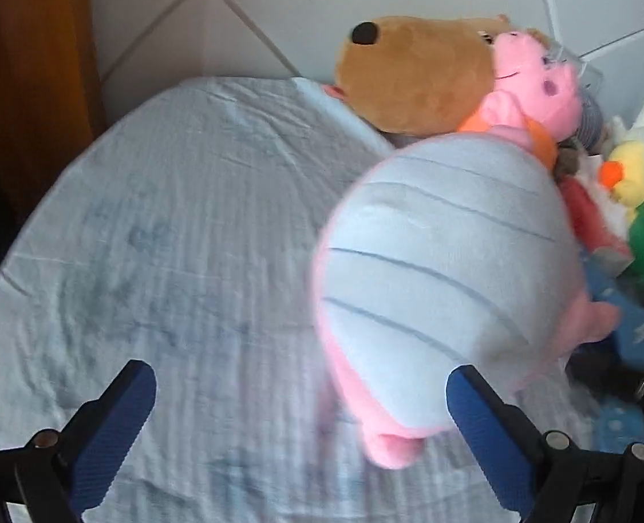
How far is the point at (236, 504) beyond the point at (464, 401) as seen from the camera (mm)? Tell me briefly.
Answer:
About 54 millimetres further away.
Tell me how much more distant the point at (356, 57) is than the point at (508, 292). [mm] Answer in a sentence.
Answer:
I'd say 183 millimetres.
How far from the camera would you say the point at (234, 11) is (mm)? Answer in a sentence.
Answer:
The depth is 339 millimetres.
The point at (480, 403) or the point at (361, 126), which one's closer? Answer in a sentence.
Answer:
It's the point at (480, 403).
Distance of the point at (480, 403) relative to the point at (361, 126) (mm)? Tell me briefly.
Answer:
Roughly 324 millimetres.
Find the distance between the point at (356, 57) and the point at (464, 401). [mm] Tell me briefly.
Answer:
About 320 millimetres, straight-line.
